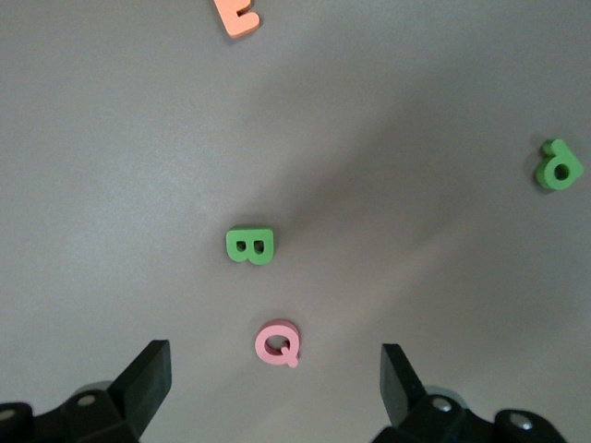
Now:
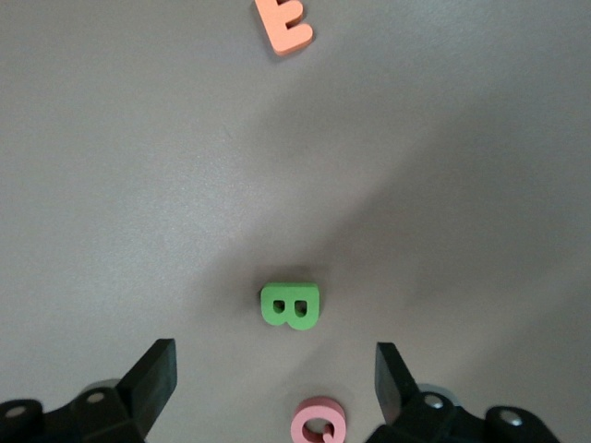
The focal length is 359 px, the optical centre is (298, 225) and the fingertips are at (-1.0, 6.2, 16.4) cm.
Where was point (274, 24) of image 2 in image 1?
[227, 12]
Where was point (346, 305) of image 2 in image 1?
[296, 243]
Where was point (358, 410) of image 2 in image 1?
[309, 328]
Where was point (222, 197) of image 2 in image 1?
[190, 158]
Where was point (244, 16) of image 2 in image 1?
[202, 4]
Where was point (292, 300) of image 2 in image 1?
[251, 241]
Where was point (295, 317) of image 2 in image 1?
[254, 254]
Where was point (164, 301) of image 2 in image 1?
[145, 247]
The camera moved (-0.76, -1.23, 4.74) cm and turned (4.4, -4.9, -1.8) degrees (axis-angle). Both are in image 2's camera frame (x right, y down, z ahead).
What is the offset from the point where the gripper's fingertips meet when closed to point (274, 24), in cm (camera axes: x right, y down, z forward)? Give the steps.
Same point in image 1: (227, 12)
Lens distortion: small
With the camera's turn undone = (227, 12) rotated by (-4.4, 4.9, 1.8) degrees = (267, 48)
Shift in y = 48 - 24 = 24 px
Pixels from centre = 48 - 225 = -177 px
Depth = (focal length · move down - pixels from centre · move ahead) / shift = (359 · (-1.23) - (-177) · 4.74) / 24 = (-441.57 - (-838.98)) / 24 = 397.41 / 24 = 16.6 cm
Right of the camera = (x - centre x) · depth / focal length = (274 - 298) · 16.6 / 359 = -1.1 cm
Down from the camera = (y - centre y) · depth / focal length = (24 - 225) · 16.6 / 359 = -9.3 cm
Offset = (right, down, depth) - fingertips = (-1.1, -9.3, 16.6) - (-1.0, 6.2, 16.4) = (-0.1, -15.5, 0.2) cm
Between the fingers? no
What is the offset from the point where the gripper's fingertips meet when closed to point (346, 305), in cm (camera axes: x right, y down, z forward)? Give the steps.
Same point in image 1: (296, 243)
Lens distortion: small
With the camera's turn undone = (296, 243) rotated by (-4.4, 4.9, 1.8) degrees = (326, 271)
Shift in y = 271 - 305 = -34 px
Pixels from centre = 271 - 225 = 46 px
Depth = (focal length · move down - pixels from centre · move ahead) / shift = (359 · (-1.23) - 46 · 4.74) / (-34) = (-441.57 - 218.04) / (-34) = -659.61 / (-34) = 19.4 cm
Right of the camera = (x - centre x) · depth / focal length = (346 - 298) · 19.4 / 359 = 2.6 cm
Down from the camera = (y - centre y) · depth / focal length = (305 - 225) · 19.4 / 359 = 4.3 cm
Offset = (right, down, depth) - fingertips = (2.6, 4.3, 19.4) - (-1.0, 6.2, 16.4) = (3.6, -1.9, 3.0) cm
Between the fingers? no
